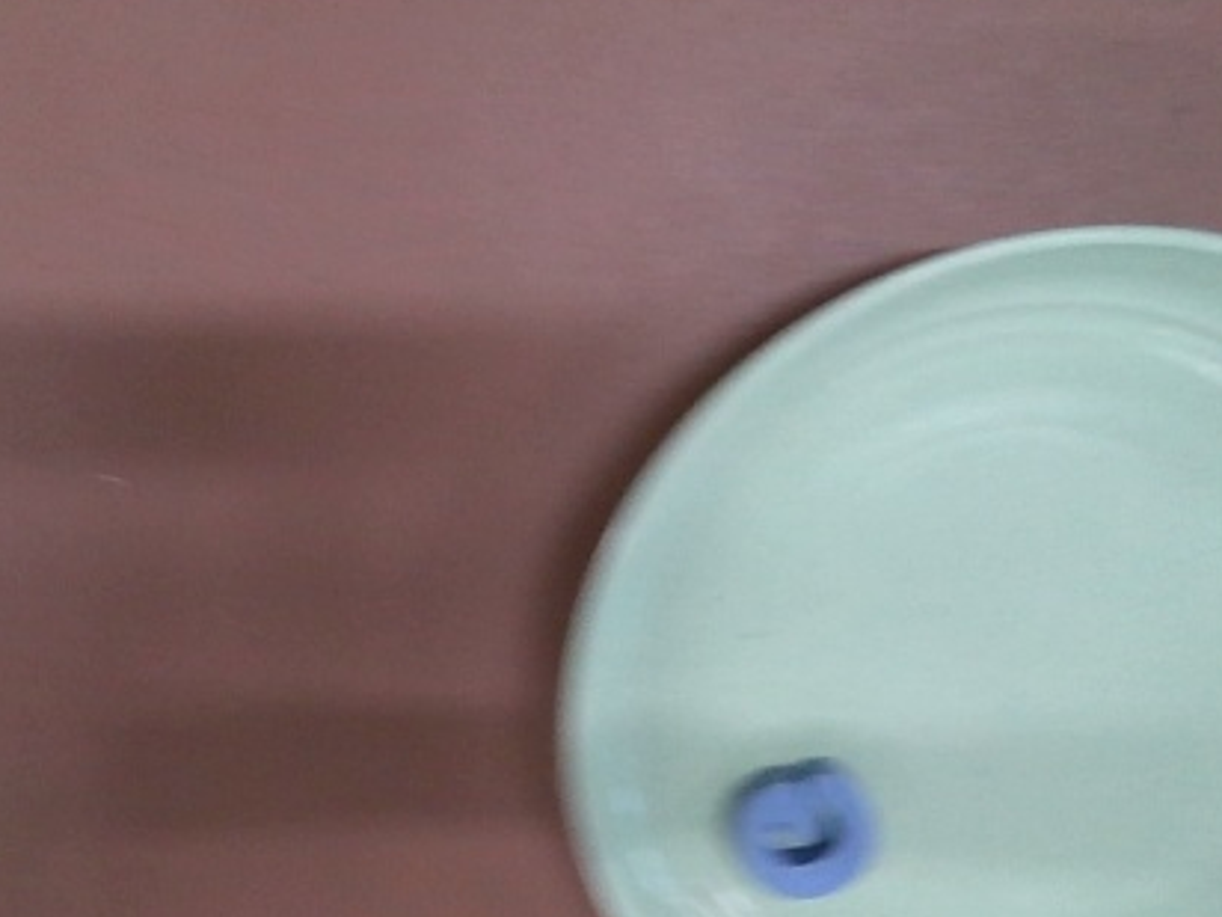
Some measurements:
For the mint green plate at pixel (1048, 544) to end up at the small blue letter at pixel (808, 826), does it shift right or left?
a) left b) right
a)
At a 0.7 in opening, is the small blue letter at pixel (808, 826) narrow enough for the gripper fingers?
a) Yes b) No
b)
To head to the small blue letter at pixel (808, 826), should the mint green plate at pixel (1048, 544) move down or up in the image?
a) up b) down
b)
